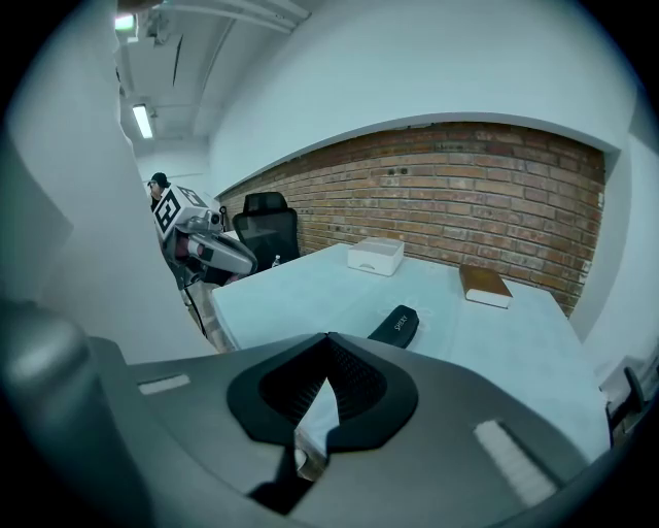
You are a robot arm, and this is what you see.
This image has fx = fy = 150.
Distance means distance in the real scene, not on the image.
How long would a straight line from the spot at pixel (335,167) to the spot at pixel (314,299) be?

90.4 cm

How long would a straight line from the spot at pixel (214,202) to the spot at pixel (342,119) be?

419.2 cm

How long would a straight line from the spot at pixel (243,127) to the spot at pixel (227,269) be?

231.9 cm

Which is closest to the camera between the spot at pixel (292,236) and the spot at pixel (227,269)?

The spot at pixel (227,269)

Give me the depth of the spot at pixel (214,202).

338.7 cm

